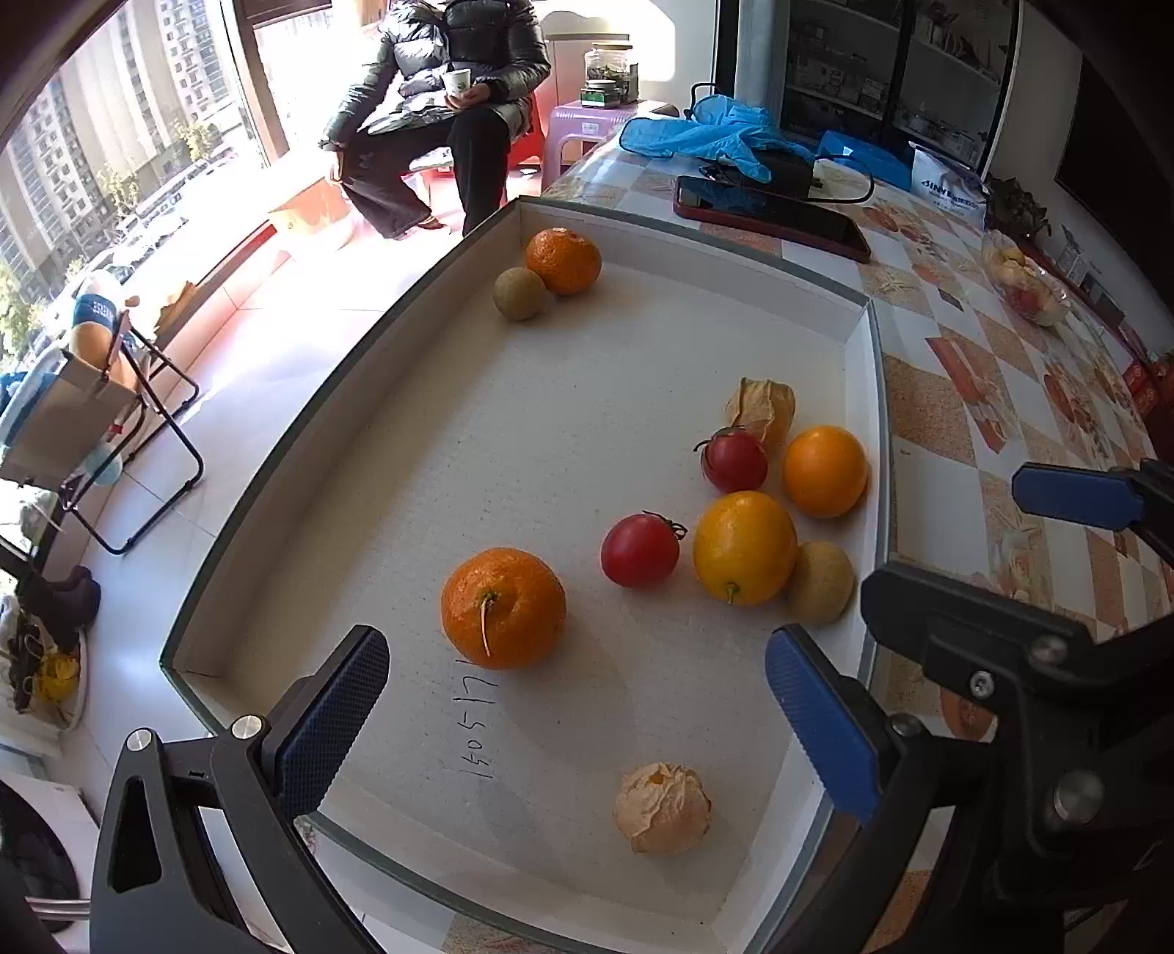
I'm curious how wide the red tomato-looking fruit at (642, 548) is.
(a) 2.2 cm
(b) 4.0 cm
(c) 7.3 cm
a

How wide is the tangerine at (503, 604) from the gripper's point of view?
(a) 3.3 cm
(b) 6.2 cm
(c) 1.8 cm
a

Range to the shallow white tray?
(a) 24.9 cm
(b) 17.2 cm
b

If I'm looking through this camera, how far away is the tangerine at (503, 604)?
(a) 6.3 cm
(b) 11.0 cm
b

